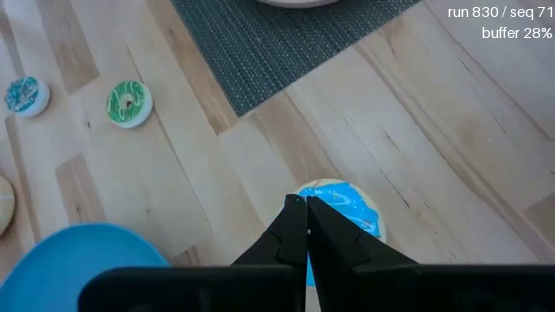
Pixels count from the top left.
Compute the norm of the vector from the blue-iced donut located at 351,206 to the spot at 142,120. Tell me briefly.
Estimated: 8.7 inches.
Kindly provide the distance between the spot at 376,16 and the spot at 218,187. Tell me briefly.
I get 8.7 inches.
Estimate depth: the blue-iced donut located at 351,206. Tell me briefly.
Close to 8.1 inches.
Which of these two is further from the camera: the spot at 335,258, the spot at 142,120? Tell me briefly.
I think the spot at 142,120.
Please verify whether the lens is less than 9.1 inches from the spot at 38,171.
No
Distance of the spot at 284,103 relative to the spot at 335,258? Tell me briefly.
Best guess: 8.3 inches.
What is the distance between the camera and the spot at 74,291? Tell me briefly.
Looks like 10.2 inches.
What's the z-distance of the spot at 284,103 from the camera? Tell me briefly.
Roughly 10.4 inches.
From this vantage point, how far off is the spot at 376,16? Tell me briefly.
The spot at 376,16 sits about 10.4 inches away.
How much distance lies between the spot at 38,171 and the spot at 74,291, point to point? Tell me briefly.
About 5.6 inches, straight-line.
